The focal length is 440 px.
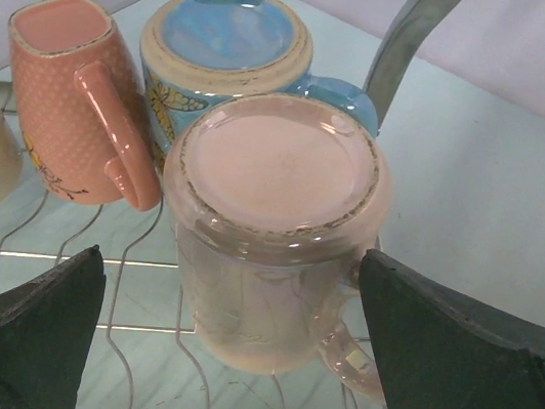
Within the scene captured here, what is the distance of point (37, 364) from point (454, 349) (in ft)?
0.289

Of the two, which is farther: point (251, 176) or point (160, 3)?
point (160, 3)

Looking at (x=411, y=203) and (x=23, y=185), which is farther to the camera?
(x=411, y=203)

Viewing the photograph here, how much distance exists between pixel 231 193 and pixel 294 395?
16.6 centimetres

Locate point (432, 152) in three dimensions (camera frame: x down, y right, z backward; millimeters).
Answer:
(-48, 145, -416)

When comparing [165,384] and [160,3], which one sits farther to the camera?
[160,3]

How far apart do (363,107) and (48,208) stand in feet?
0.663

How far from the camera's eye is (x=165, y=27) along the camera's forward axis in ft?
0.683

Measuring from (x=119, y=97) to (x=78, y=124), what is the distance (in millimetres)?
28

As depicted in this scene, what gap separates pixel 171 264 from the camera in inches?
10.31

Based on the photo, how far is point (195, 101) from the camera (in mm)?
195

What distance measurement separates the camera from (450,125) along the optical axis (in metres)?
0.441

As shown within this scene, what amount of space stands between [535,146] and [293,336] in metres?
0.361

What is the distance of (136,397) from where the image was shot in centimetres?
21.4

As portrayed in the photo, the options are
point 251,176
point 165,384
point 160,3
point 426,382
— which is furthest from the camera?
point 160,3

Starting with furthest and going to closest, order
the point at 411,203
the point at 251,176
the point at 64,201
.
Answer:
the point at 411,203 > the point at 64,201 > the point at 251,176

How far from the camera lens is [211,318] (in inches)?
7.55

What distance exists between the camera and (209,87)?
19.0cm

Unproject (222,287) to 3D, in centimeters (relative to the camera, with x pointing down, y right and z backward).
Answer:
(3.1, -1.9, -16.5)

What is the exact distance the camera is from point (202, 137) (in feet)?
0.544

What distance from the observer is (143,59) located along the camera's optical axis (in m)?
0.202

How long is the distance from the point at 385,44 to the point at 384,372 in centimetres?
20.1

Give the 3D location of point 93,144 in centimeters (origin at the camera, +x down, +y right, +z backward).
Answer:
(-3.4, -10.0, -24.0)
